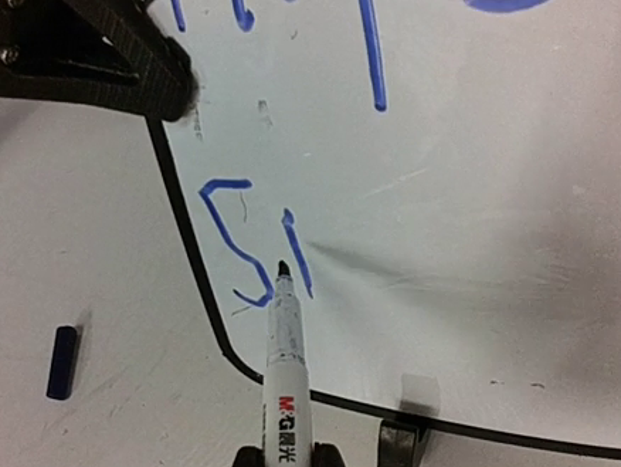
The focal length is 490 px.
Estimate how far from the lens point (564, 220) is. (in cm) No need to be exact. Tell me briefly. It's 10 centimetres away.
Estimate how far from the lens point (302, 408) is. (in cm) No need to be exact. Tell me briefly. It's 10 centimetres away.
Estimate how far from the lens point (475, 29) is. (in cm) No need to be exact. Tell me briefly. It's 9 centimetres away.
Estimate how far from the lens point (494, 331) is. (in cm) No need to be exact. Tell me briefly. It's 13 centimetres away.
Estimate how far from the lens point (152, 111) is. (in cm) No need to be exact. Tell me briefly. It's 13 centimetres away.
